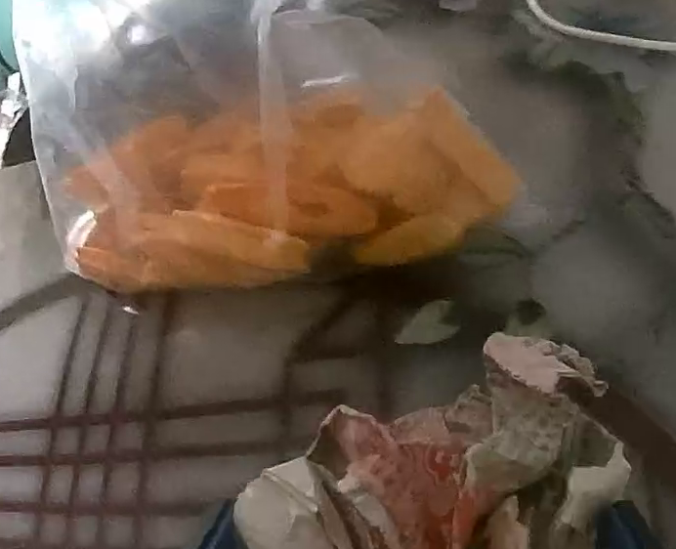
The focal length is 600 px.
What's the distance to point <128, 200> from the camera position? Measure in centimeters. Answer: 20.6 centimeters
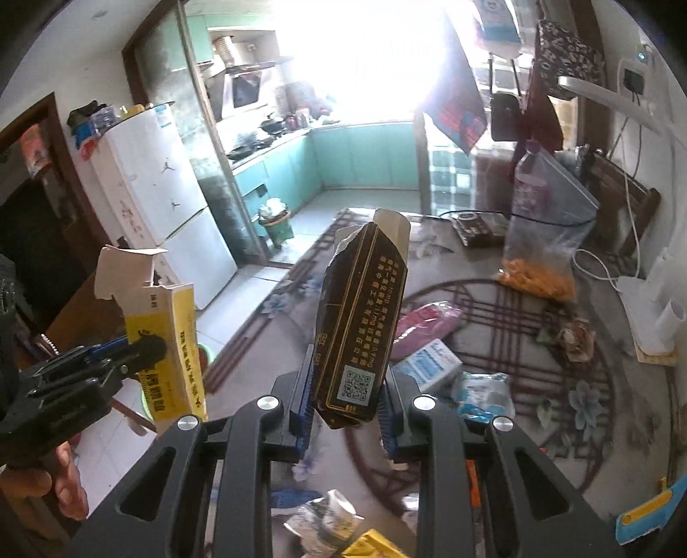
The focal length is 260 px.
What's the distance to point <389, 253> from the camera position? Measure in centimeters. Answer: 10.4 centimeters
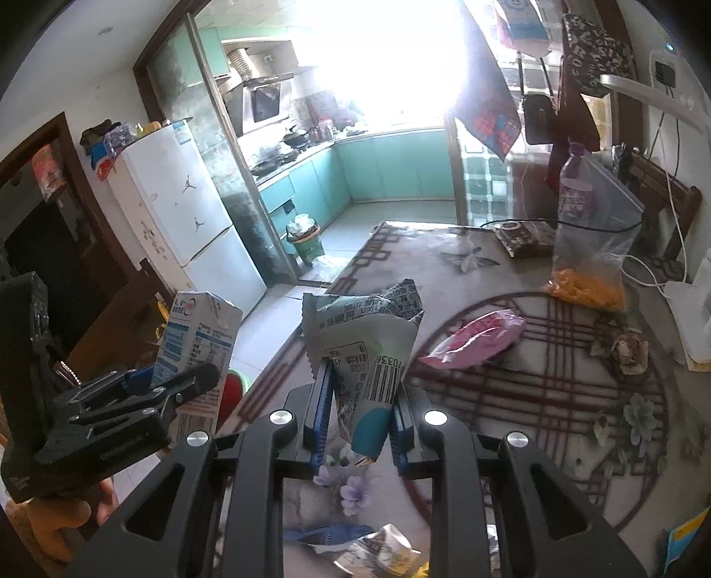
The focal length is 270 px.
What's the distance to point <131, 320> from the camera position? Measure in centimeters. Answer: 54.6 centimeters
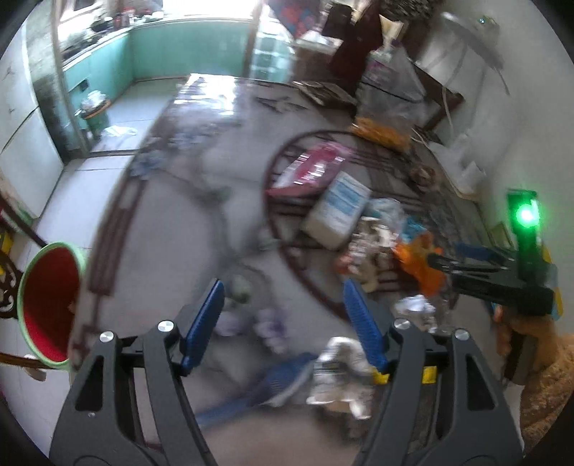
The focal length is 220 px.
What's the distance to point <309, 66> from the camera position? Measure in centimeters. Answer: 86.2 centimeters
